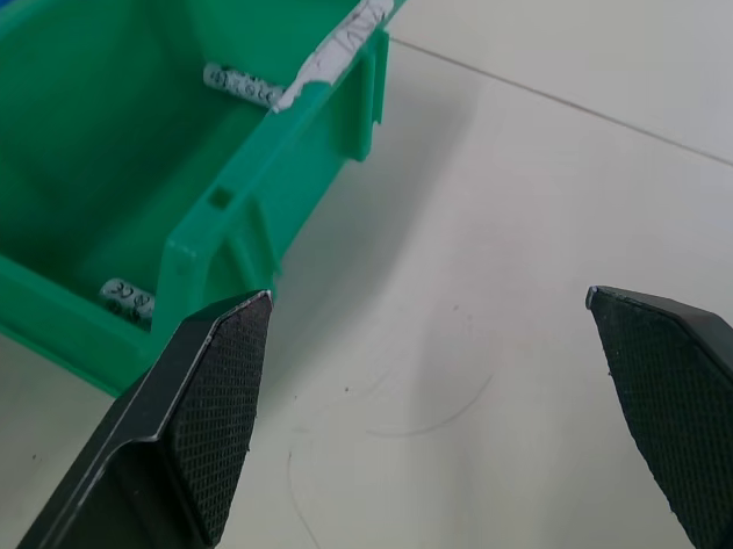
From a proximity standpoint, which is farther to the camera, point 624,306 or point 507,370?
point 507,370

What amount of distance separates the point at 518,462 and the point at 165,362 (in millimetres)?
136

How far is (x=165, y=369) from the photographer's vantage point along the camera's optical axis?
2.56 inches

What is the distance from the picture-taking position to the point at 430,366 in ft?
0.589

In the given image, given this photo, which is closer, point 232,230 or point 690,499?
point 690,499

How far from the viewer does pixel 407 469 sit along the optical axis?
160 millimetres

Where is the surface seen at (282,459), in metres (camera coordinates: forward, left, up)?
(0.159, 0.029, -0.064)

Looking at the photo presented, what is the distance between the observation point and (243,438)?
3.06 inches

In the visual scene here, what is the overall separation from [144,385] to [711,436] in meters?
0.080

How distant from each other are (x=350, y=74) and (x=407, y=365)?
0.388 feet

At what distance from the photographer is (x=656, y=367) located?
0.077 metres

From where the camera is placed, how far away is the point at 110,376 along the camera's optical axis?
0.145m

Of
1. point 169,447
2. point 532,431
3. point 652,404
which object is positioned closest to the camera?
point 169,447

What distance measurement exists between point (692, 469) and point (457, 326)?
0.120 m

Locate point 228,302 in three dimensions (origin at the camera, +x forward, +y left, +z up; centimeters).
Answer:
(8.8, 2.7, -0.5)

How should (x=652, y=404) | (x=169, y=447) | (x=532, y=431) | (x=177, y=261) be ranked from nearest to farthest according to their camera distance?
(x=169, y=447)
(x=652, y=404)
(x=177, y=261)
(x=532, y=431)

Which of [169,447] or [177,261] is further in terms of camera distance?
[177,261]

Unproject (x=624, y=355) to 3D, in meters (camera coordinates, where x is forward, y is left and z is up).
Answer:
(0.087, -0.049, -0.015)

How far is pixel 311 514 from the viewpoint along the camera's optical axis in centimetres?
15.0

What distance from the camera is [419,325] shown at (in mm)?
187

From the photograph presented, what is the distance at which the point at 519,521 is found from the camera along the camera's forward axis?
0.151 m

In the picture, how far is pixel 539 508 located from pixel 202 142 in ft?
0.701

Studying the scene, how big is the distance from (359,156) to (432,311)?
0.264 ft
